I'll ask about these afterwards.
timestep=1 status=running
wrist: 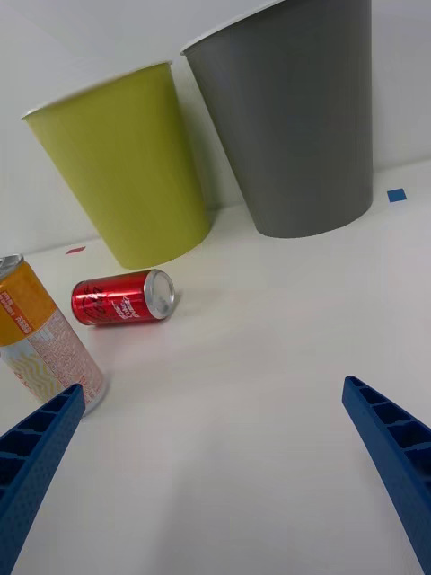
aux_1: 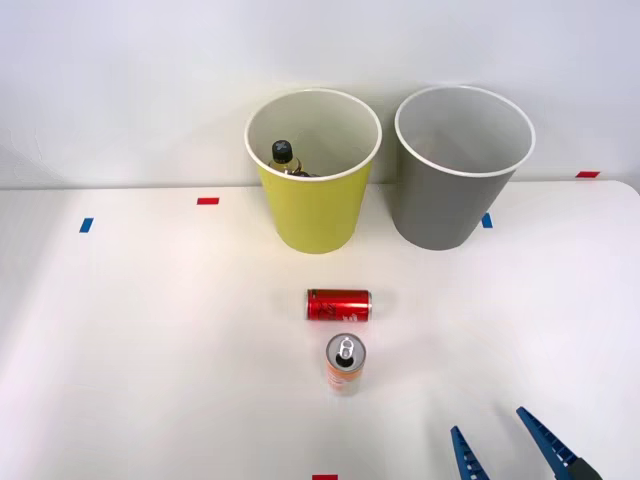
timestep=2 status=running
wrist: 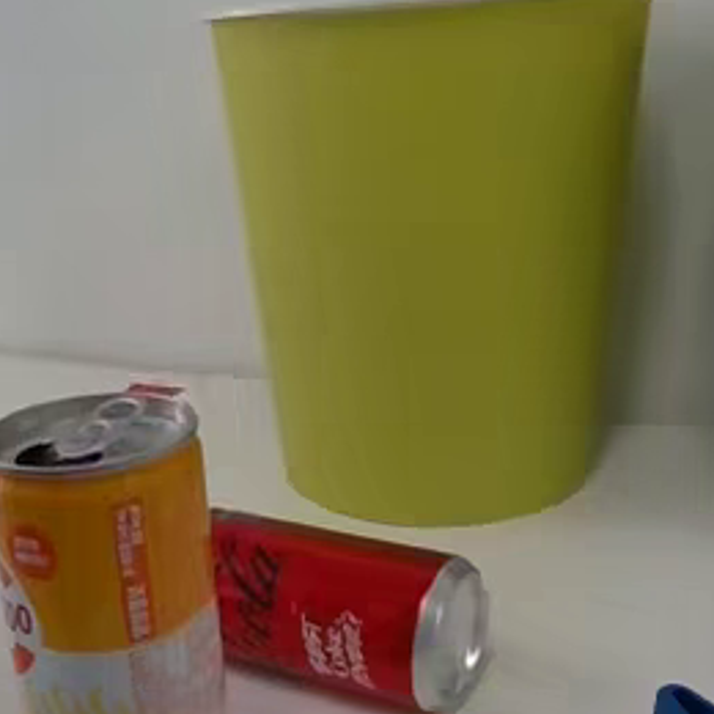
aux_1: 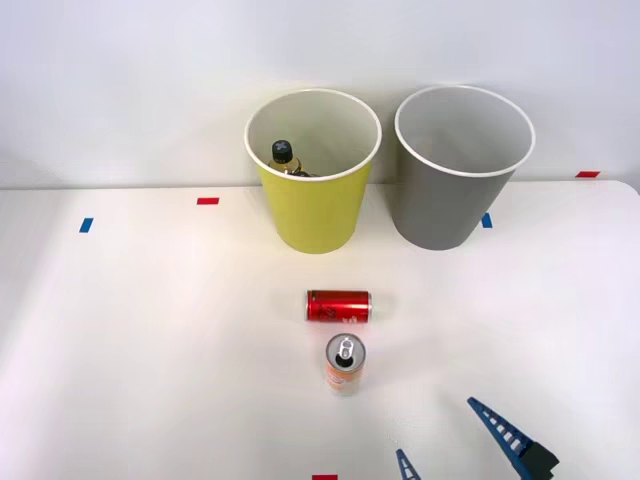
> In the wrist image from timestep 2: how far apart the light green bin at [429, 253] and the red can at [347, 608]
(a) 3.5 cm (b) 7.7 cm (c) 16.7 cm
c
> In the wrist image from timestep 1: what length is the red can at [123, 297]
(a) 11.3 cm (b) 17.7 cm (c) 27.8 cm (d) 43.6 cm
a
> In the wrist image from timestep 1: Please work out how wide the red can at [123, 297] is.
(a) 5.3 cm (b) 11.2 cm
a
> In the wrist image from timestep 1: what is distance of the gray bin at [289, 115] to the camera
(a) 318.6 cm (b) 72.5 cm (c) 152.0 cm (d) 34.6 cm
d
